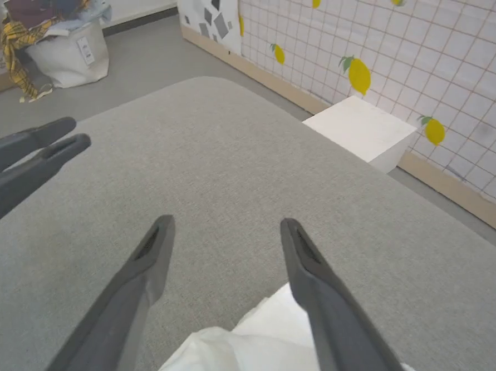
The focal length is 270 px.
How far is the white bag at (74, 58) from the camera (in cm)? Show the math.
True size ≈ 34.8 cm
Edges: (41, 71), (106, 47)
Size in the image = √((106 - 41)² + (71 - 47)²) = 69 px
Distance = focal length · true size / size in the image = 270 · 34.8 / 69 = 136.2 cm
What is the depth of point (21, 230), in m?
0.32
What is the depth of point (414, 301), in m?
0.24
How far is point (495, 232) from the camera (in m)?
0.68
